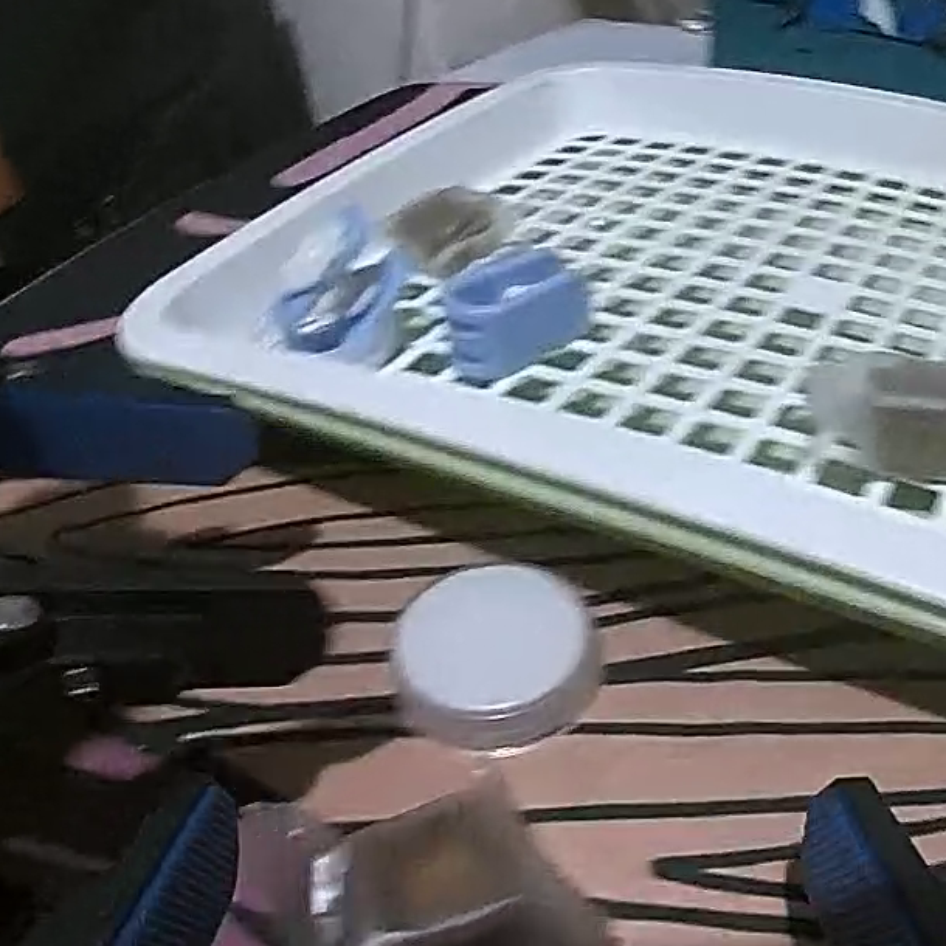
What's the range from the camera to the small round white lid at pixel 495,662? No need to be exact. 0.17 m
Grasp planning: width of the small round white lid at pixel 495,662? No need to be exact. 0.04 m
